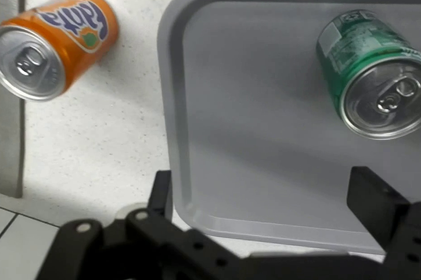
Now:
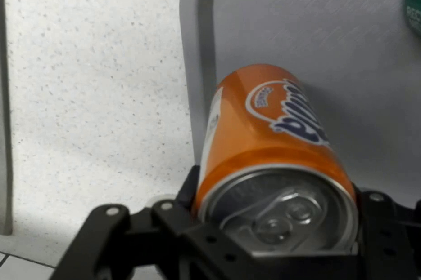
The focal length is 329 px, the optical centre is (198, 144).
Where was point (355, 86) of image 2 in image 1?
[287, 103]
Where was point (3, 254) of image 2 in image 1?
[13, 213]
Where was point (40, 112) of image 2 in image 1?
[49, 104]
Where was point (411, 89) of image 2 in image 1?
[327, 109]
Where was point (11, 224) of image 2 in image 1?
[21, 189]
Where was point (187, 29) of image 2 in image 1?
[163, 56]
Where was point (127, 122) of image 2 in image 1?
[117, 116]
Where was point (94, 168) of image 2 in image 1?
[90, 150]
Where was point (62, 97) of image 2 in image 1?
[67, 94]
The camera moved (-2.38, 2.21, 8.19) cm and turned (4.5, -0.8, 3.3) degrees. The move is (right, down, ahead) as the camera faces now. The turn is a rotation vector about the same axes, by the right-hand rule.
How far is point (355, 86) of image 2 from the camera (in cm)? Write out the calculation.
Same point in image 1: (287, 103)
Lens distortion: small
With the camera's turn undone = (287, 103) rotated by (-4.5, 0.8, -3.3) degrees = (290, 124)
Disparity in x = 290 − 355 = -65 px
Pixels from centre = 290 − 198 = 92 px
Depth = (focal length × move right − pixels from centre × move ahead) ÷ disparity = (329 × (-2.38) − 92 × 8.19) ÷ (-65) = (-783.02 − 753.48) ÷ (-65) = -1536.5 ÷ (-65) = 23.6 cm
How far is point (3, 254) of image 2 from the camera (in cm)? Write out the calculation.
Same point in image 1: (13, 213)
Lens distortion: small
With the camera's turn undone = (13, 213) rotated by (-4.5, 0.8, -3.3) degrees = (20, 250)
Disparity in x = 20 − 3 = 17 px
Pixels from centre = 20 − 198 = -178 px
Depth = (focal length × move right − pixels from centre × move ahead) ÷ disparity = (329 × (-2.38) − (-178) × 8.19) ÷ 17 = (-783.02 − (-1457.82)) ÷ 17 = 674.8 ÷ 17 = 39.7 cm
